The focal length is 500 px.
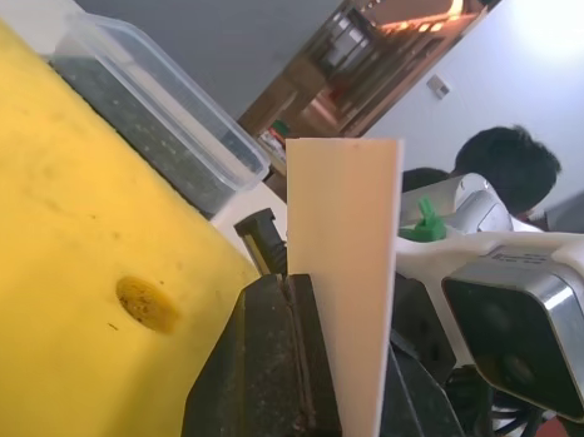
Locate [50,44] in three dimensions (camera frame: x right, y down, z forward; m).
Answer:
(-0.216, -0.156, 0.439)

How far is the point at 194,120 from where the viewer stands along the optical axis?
0.491 m

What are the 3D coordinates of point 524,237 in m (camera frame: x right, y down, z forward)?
(0.069, 0.006, 0.151)

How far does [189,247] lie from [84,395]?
16.0cm

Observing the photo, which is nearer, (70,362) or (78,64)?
(70,362)

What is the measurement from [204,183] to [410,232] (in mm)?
229

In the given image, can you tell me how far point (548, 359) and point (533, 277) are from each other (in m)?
0.023

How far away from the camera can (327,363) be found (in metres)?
0.066

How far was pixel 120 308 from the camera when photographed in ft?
0.797

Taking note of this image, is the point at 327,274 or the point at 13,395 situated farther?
the point at 13,395

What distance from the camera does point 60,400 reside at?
0.180 meters

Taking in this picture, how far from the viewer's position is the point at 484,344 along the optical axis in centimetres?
15.1

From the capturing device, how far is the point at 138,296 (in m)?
0.260

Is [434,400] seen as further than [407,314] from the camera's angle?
No

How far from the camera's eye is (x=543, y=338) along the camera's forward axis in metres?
0.130

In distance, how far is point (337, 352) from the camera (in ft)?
0.208

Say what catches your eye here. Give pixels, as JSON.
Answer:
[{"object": "seated person", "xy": [499, 165]}]
